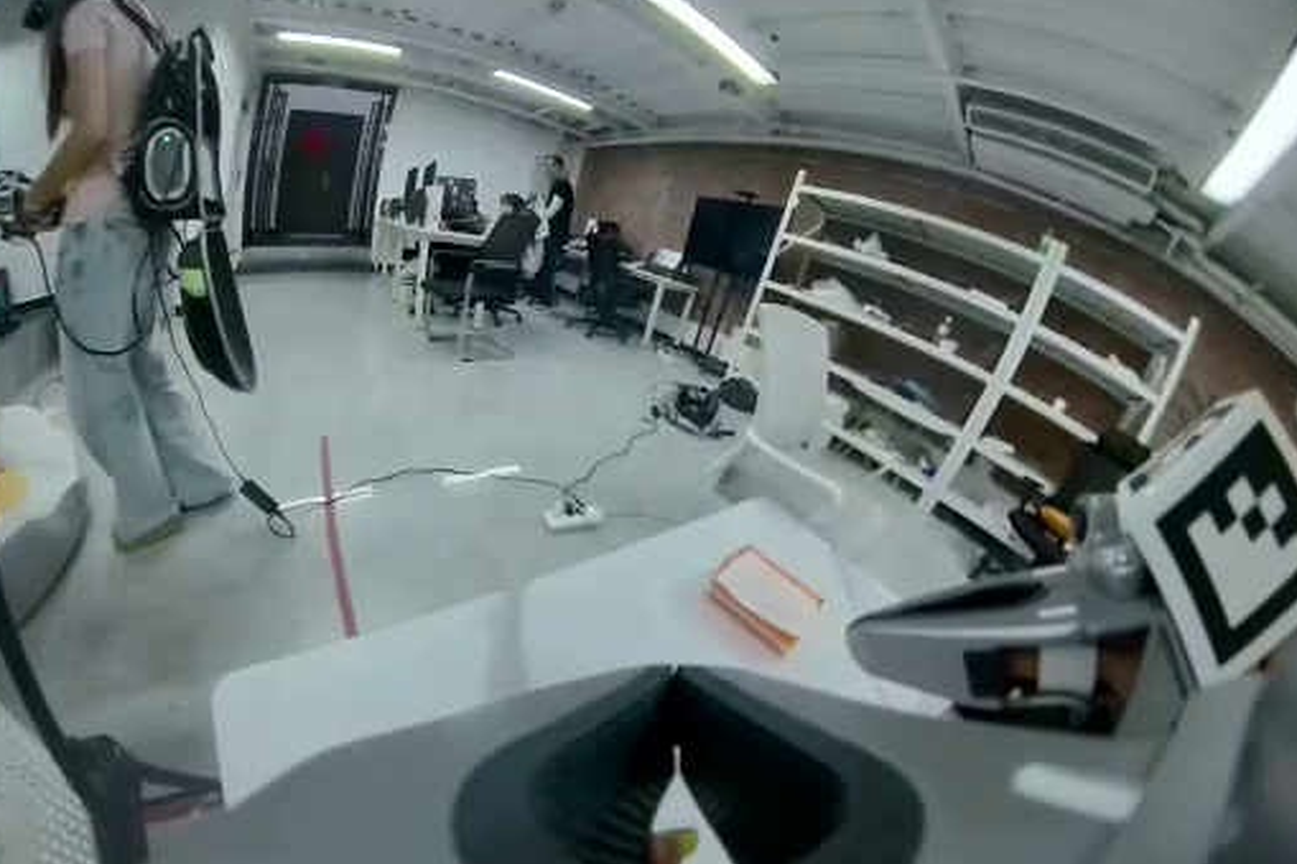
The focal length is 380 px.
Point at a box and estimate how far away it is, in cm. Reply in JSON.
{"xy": [763, 592], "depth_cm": 51.5}
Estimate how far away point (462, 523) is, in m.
1.114
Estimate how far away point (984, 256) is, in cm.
212.7
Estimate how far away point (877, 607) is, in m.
0.671
